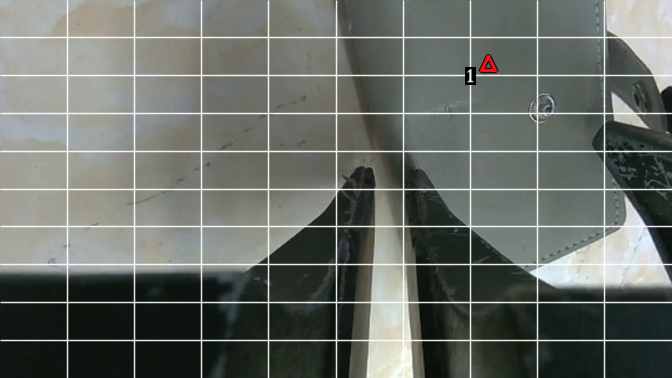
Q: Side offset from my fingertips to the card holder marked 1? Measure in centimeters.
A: Centering the tool tip on the card holder marked 1 calls for a sideways translation of 2.7 cm right.
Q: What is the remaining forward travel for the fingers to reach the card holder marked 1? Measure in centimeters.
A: Counting only the direction the gripper points, the card holder marked 1 is ahead of the jaw tips by 2.3 cm.
